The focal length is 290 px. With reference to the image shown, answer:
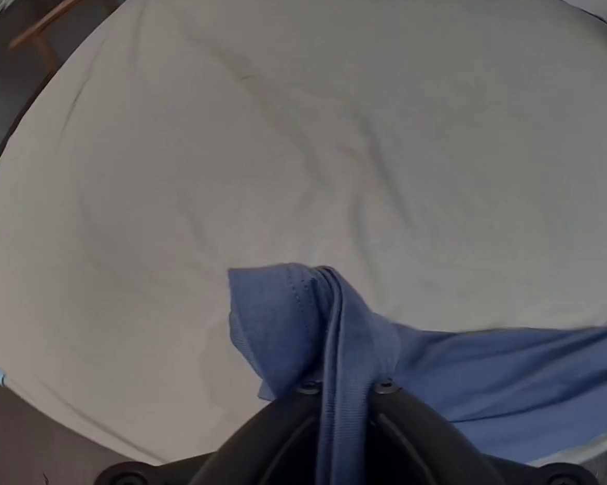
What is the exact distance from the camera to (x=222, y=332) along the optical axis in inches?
11.07

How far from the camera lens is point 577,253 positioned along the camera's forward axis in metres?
0.27

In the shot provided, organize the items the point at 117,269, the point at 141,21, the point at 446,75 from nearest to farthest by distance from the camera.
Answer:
the point at 117,269
the point at 446,75
the point at 141,21

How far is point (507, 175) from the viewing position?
0.32m

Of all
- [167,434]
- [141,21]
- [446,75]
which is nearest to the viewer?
[167,434]

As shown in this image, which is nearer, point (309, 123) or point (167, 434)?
point (167, 434)

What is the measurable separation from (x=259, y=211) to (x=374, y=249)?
0.13 m

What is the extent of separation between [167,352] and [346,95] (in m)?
0.40

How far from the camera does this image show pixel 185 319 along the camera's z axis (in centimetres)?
28.9

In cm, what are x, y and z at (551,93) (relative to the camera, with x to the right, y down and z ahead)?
(46.7, -29.2, 38.1)

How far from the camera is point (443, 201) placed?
31.2 cm

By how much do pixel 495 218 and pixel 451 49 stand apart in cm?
37.0

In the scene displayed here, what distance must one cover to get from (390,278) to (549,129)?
390 mm

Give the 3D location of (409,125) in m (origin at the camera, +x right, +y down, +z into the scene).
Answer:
(0.139, -0.159, 0.358)

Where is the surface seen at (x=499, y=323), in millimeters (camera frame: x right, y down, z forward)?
(202, 86, 253)

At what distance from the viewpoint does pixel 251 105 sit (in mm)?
392

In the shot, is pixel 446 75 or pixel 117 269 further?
pixel 446 75

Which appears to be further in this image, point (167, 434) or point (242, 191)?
point (242, 191)

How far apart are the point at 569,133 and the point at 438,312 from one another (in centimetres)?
42.0

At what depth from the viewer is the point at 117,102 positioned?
0.44m

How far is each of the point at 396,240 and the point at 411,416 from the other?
247 mm

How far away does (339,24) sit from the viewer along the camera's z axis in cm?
47.5

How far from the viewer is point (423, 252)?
0.29 metres
